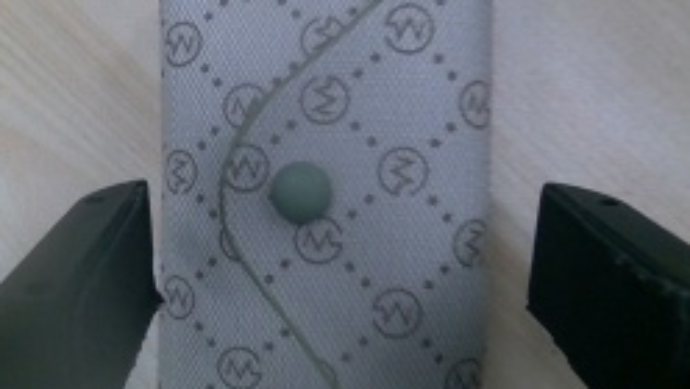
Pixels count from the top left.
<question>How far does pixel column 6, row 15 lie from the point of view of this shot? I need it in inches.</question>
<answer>About 5.3 in.</answer>
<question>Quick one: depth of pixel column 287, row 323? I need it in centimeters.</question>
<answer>About 10.5 cm.</answer>
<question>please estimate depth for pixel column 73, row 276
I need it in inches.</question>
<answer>About 2.8 in.</answer>
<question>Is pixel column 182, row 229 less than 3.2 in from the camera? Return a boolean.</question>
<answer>False</answer>
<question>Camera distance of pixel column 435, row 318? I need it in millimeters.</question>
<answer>About 107 mm.</answer>
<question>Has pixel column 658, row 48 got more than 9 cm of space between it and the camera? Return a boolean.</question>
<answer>True</answer>
